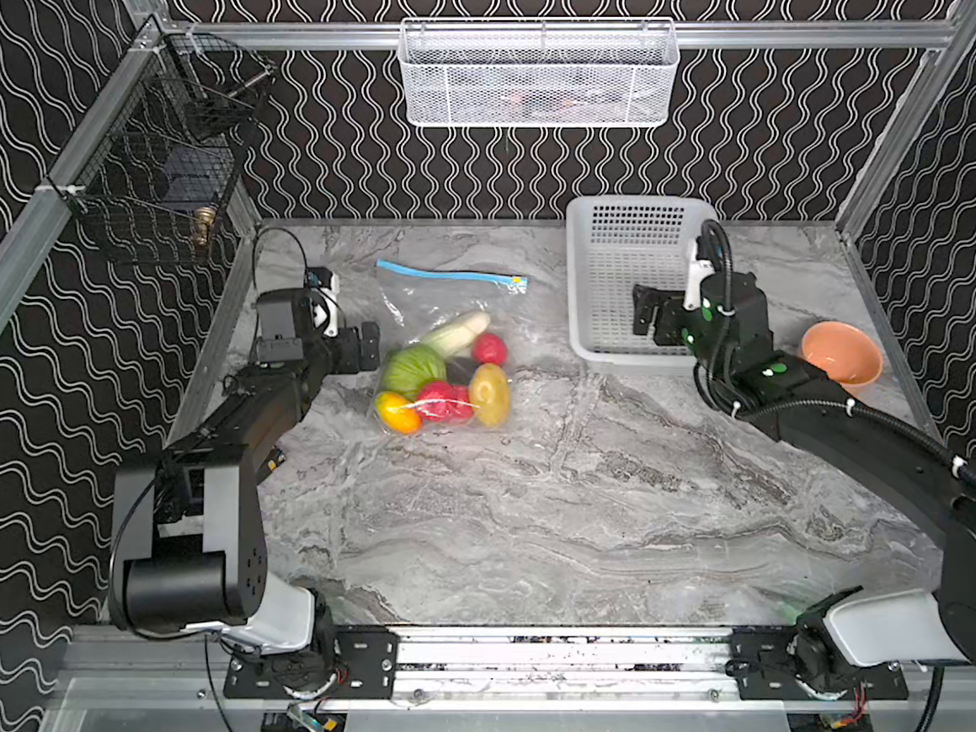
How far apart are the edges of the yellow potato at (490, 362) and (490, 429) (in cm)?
9.6
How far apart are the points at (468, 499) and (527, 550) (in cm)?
10.9
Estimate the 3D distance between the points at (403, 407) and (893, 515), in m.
0.699
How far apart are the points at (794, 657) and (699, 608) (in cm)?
11.6
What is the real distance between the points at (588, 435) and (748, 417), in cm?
36.1
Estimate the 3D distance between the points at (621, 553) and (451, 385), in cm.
32.9
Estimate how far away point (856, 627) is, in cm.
61.8
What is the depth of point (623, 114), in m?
0.924
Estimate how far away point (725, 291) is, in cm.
62.9
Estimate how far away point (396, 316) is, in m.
1.041
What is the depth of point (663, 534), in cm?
86.0
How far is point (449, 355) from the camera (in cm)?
101.7
